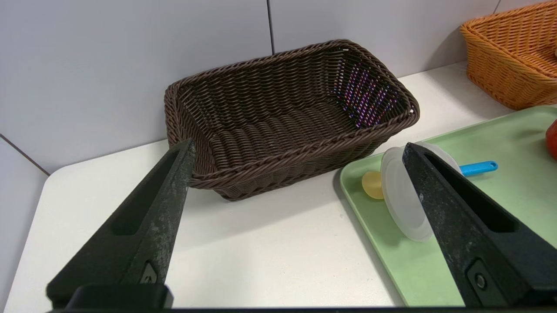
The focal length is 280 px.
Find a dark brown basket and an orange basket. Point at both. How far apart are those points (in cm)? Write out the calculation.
Dark brown basket: at (287, 117), depth: about 47.3 cm
Orange basket: at (513, 57), depth: about 40.3 cm
Offset in the image plane: about 33.6 cm
Depth offset = 47.3 - 40.3 = 7.0 cm
Distance = sqrt(offset in the image plane^2 + depth offset^2) = sqrt(33.6^2 + 7.0^2) = 34.3 cm
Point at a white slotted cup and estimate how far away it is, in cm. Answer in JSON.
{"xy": [402, 196], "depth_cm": 31.7}
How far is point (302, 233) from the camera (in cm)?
34.8
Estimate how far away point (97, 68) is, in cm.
36.7
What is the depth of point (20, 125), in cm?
39.0
